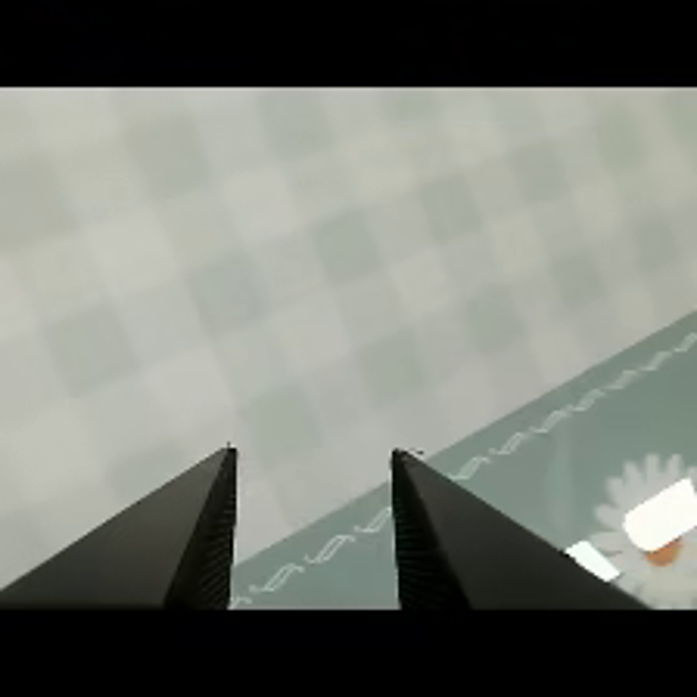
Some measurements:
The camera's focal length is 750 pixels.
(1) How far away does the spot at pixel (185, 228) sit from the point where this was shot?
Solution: 15.5 inches, roughly.
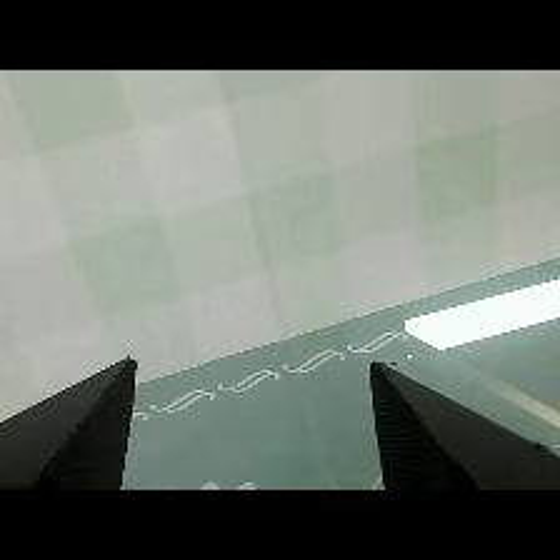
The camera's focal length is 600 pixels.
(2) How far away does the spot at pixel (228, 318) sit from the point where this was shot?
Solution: 11.4 inches, roughly.
